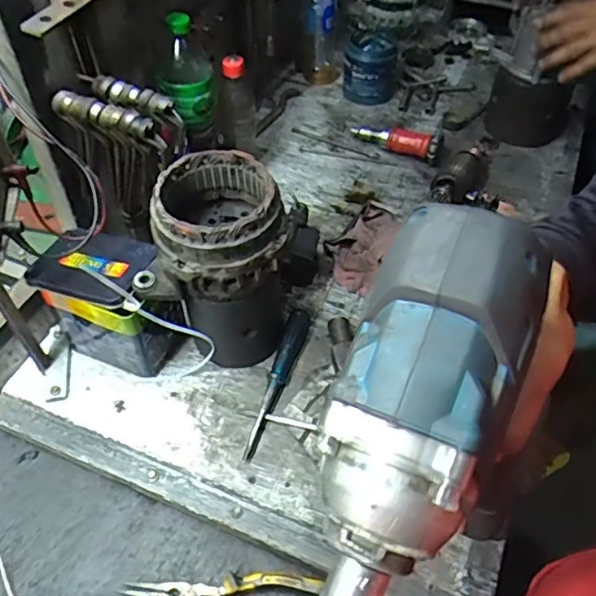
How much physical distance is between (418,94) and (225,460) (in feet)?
2.642

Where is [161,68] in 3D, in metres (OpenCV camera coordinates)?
(-0.177, -0.297, 0.740)

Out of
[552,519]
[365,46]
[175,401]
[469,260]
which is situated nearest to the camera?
[469,260]

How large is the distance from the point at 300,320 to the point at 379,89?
0.551 m

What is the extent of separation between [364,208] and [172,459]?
0.453 meters

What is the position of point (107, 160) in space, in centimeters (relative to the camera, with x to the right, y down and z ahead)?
(-21.4, -15.4, 64.0)

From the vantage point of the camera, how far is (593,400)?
5.139 feet

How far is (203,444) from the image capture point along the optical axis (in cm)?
63.8

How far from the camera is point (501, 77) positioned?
93.5 centimetres

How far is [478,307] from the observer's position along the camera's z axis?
0.187 m

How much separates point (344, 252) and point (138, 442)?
1.223 ft

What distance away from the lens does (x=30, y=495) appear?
641 mm

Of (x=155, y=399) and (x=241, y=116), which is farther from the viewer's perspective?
(x=241, y=116)

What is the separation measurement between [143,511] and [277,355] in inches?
9.02

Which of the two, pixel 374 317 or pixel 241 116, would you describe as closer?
pixel 374 317

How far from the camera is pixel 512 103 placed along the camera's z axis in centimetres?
95.7

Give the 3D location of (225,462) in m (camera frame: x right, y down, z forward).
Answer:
(-0.079, 0.180, 0.625)

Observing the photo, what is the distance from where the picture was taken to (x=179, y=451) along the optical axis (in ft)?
2.080

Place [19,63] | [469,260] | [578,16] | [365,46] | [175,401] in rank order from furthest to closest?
1. [365,46]
2. [578,16]
3. [175,401]
4. [19,63]
5. [469,260]

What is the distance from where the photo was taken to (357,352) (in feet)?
0.669

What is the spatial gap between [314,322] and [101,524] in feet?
1.132

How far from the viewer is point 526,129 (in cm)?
99.4

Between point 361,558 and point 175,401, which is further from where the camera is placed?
point 175,401
